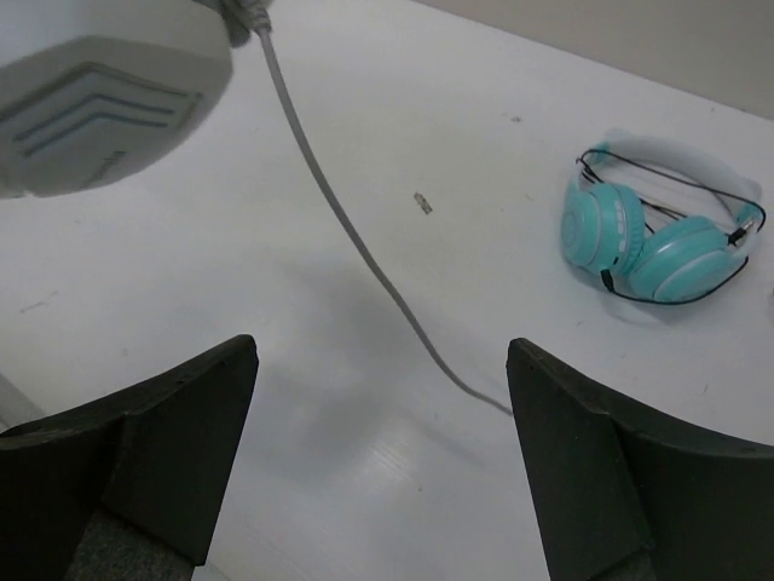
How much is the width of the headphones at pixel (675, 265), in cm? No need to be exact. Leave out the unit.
17
